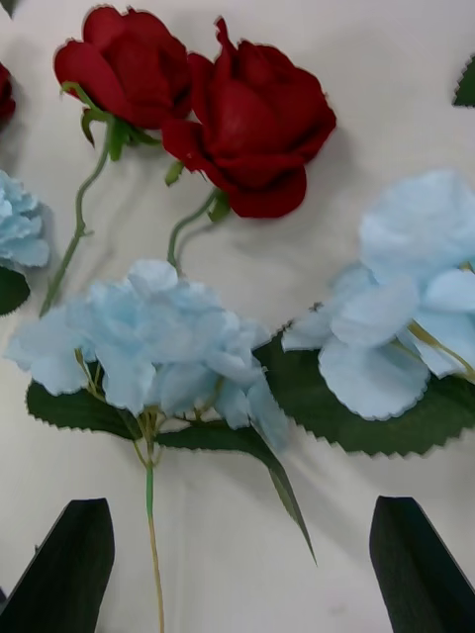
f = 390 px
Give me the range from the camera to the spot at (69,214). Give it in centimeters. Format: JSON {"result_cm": 34.0}
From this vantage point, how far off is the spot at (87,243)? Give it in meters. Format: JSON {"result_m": 0.327}
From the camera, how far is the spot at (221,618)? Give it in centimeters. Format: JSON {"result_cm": 25.0}
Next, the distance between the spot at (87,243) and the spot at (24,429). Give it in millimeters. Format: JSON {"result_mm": 189}
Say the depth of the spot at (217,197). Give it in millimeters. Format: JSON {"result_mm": 251}
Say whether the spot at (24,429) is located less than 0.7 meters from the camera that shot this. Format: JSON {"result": true}
